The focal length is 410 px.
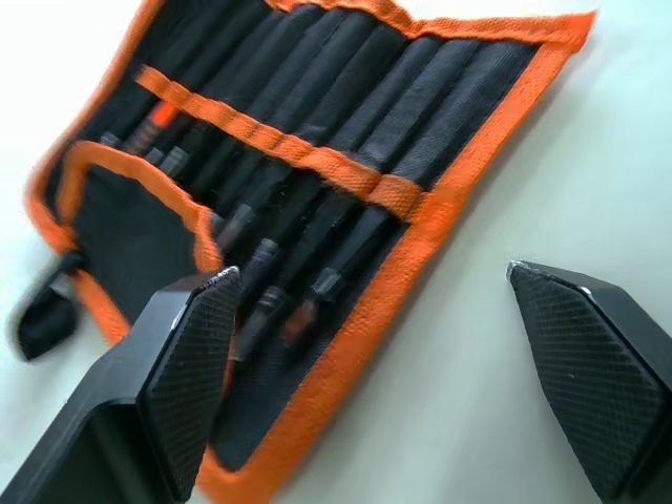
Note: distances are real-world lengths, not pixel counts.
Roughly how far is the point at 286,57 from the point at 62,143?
0.127 metres

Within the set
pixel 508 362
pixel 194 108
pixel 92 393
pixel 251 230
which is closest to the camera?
pixel 92 393

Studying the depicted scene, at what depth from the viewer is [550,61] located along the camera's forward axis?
4.30 inches

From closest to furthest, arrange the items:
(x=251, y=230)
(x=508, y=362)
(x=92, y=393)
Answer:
(x=92, y=393)
(x=508, y=362)
(x=251, y=230)

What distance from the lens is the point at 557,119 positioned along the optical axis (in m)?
0.108

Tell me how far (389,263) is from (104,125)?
0.158 m

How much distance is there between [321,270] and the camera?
114 mm

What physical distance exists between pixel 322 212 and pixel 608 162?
0.073 m

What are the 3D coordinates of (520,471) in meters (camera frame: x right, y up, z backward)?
(0.037, -0.045, -0.082)

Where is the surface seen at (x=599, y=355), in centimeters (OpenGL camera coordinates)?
(4.3, -1.8, -6.8)

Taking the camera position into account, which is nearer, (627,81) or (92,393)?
(92,393)

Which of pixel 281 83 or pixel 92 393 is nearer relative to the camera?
pixel 92 393

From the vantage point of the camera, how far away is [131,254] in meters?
0.156

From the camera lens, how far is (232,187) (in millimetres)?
141

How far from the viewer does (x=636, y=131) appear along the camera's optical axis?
0.100 meters

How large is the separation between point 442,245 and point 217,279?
5.7cm

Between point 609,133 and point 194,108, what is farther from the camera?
point 194,108

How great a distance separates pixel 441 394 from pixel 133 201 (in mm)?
136

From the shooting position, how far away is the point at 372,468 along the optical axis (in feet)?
0.309

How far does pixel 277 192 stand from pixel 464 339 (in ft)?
0.230

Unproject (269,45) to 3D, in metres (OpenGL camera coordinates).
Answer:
(-0.026, 0.078, -0.158)

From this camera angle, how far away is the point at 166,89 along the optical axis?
17.7 cm

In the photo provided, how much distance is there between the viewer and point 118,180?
169mm
